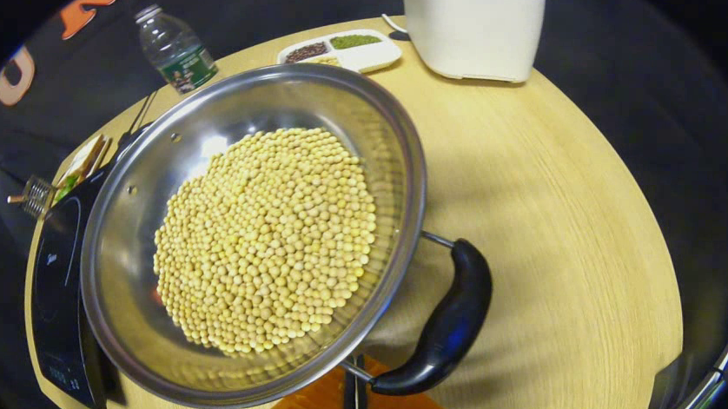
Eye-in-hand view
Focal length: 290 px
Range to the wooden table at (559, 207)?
The wooden table at (559, 207) sits about 6.5 in away.
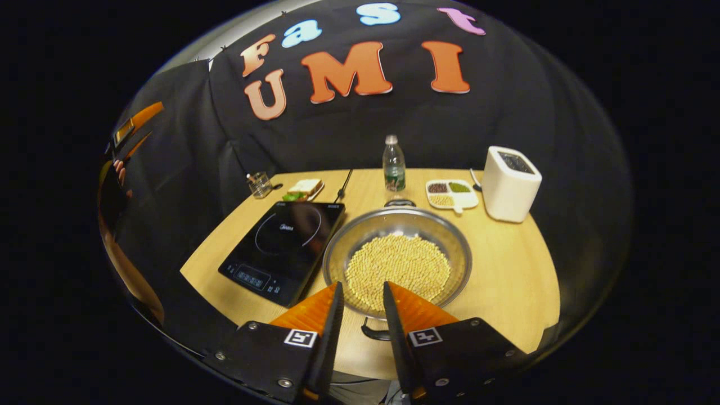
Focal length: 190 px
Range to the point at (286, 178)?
The point at (286, 178) sits about 31.3 in away.
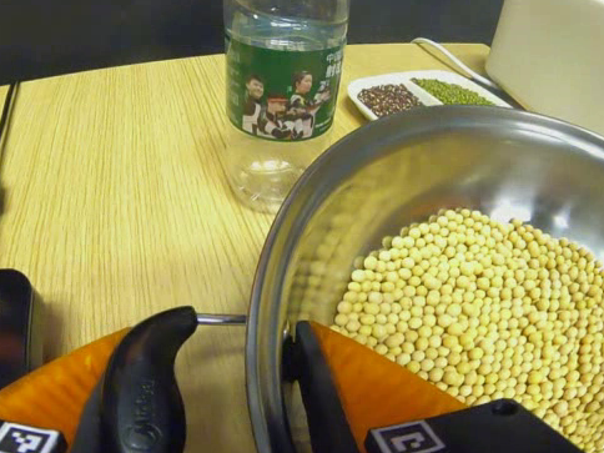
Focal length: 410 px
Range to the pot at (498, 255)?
The pot at (498, 255) sits about 8.7 in away.
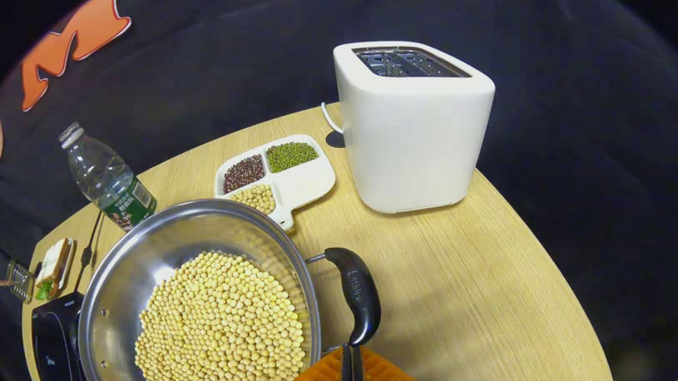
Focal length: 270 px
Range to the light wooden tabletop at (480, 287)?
The light wooden tabletop at (480, 287) sits about 7.4 in away.
